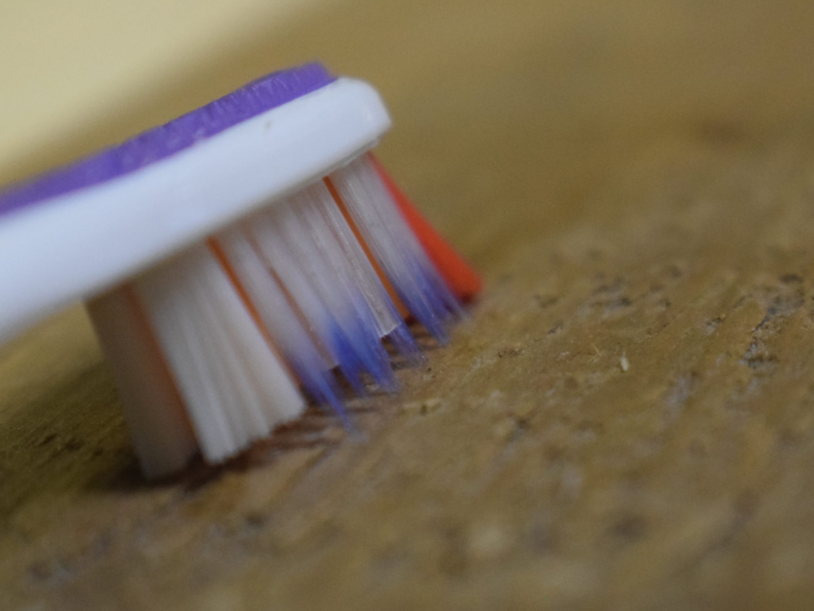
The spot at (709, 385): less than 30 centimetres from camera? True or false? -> true
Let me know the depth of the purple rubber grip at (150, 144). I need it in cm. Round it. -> 11 centimetres
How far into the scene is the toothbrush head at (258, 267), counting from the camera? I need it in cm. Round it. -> 12 centimetres
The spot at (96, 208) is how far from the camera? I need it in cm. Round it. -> 11 centimetres
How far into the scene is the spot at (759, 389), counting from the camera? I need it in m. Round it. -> 0.11 metres
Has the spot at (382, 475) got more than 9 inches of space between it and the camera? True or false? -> false
